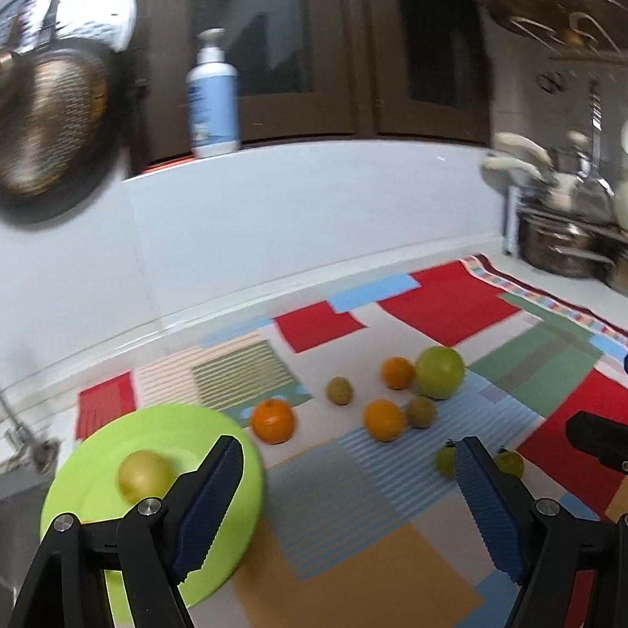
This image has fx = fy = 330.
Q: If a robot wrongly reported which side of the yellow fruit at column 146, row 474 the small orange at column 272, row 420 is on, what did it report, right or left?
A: Left.
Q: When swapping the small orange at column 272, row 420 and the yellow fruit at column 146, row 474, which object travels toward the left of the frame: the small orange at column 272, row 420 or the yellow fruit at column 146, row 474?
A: The small orange.
